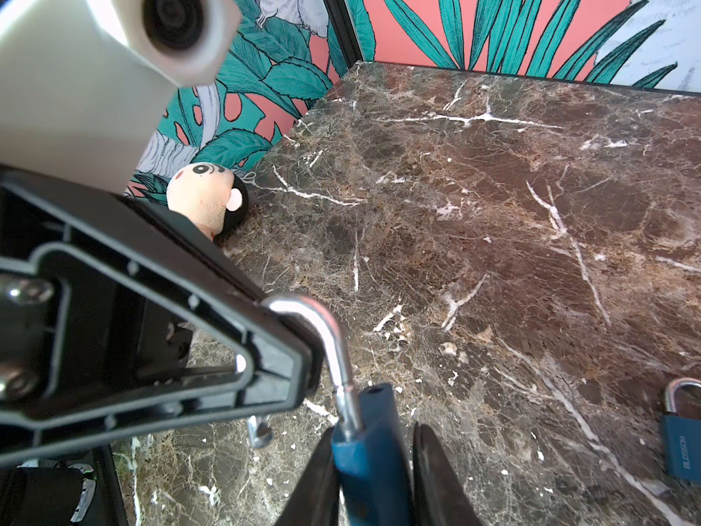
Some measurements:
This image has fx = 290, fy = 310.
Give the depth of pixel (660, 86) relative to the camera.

The camera is separated from pixel (660, 86) by 34.3 cm.

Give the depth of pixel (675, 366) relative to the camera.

The camera is separated from pixel (675, 366) by 19.7 cm.

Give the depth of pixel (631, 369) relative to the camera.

The camera is separated from pixel (631, 369) by 20.7 cm.

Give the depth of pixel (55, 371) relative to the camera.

The camera is separated from pixel (55, 371) by 7.9 cm.

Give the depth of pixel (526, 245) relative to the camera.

The camera is separated from pixel (526, 245) by 29.0 cm.

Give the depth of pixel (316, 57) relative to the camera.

The camera is separated from pixel (316, 57) by 65.1 cm.

